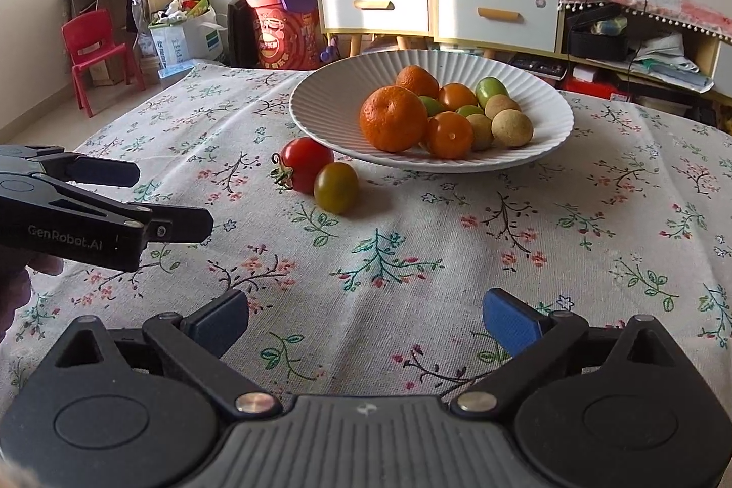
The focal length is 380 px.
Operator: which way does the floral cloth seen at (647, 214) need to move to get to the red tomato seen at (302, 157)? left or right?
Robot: Left
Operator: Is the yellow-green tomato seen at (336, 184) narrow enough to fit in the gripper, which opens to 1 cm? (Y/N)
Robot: N
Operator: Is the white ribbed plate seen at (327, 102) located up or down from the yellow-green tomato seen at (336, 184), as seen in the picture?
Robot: Up
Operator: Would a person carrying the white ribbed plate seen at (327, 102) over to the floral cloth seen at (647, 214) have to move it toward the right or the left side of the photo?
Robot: Right
